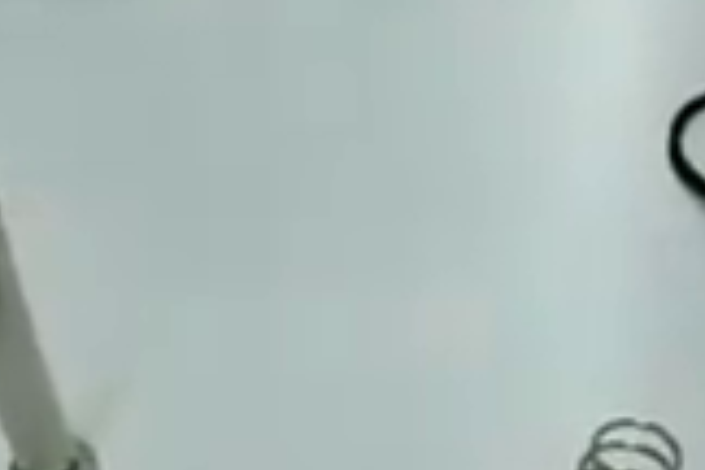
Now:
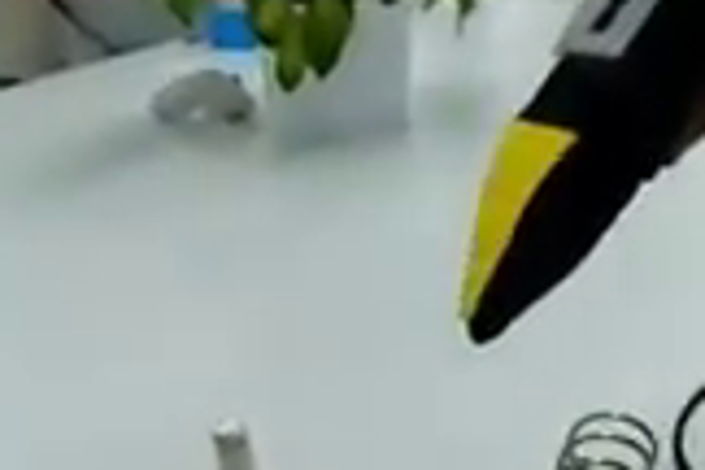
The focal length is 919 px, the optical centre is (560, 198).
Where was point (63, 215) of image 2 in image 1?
out of view
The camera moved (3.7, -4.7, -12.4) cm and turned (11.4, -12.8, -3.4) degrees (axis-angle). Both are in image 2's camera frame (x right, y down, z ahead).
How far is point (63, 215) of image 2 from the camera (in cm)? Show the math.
Match in image 1: out of view, so can't triangulate
Depth by eye ~ 62.1 cm
